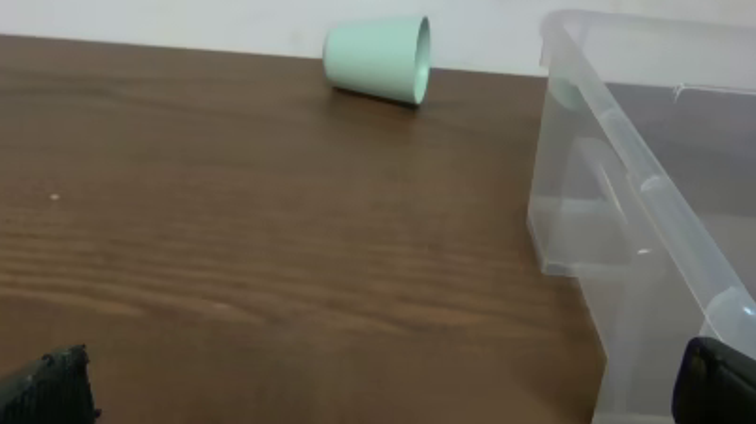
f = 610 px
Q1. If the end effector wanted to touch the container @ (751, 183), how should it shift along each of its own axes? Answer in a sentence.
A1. In the tool frame, the offset from the fingertips to the container @ (751, 183) is 10.0 in to the right, 4.8 in down and 11.4 in forward.

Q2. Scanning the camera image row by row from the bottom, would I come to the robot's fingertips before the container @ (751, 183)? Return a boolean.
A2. True.

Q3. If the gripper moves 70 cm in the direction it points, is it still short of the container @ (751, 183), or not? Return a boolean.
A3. False

